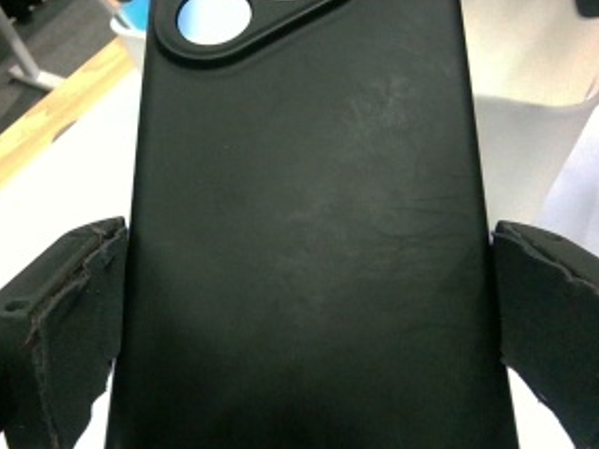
distance from camera to the spot at <37, 223>: 0.317 m.
camera depth of the spot at <252, 272>: 0.090 m.
farther from viewpoint the spot at <377, 62> vs the spot at <136, 83>: The spot at <136, 83>.
the spot at <96, 437> depth value: 0.219 m.
the spot at <238, 79> depth from viewpoint: 0.100 m.
the spot at <81, 369> observed depth: 0.073 m.
